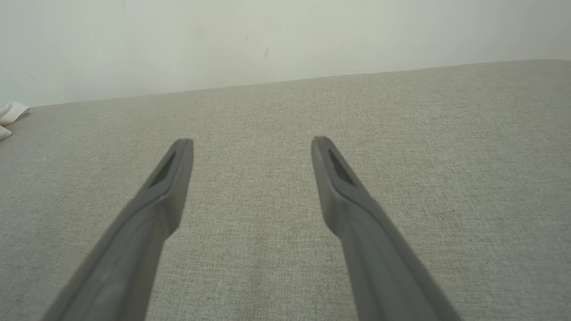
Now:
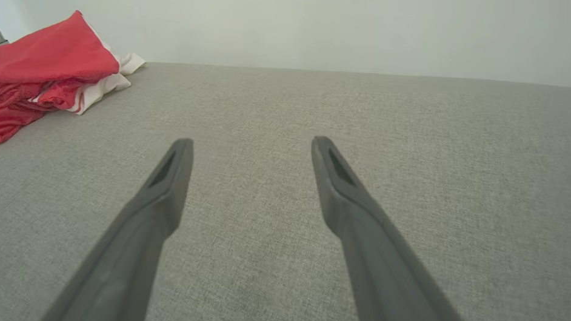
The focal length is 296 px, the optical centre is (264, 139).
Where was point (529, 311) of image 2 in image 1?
[318, 245]
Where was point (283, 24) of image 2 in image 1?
[167, 53]
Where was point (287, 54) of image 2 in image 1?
[177, 79]
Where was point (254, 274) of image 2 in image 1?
hidden
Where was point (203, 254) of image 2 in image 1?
[74, 270]
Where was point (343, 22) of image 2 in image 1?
[219, 45]
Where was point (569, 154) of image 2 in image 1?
[366, 126]
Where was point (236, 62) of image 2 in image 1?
[130, 94]
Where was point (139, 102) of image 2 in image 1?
[19, 149]
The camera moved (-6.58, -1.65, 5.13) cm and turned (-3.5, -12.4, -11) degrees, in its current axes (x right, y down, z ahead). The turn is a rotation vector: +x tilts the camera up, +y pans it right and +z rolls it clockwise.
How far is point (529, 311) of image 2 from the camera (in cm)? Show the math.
In image 1: (318, 245)
Lens distortion: too large to triangulate
Estimated depth ≈ 13.9 cm
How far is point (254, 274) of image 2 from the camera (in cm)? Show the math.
In image 1: hidden, so can't triangulate
Estimated depth ≈ 17.8 cm
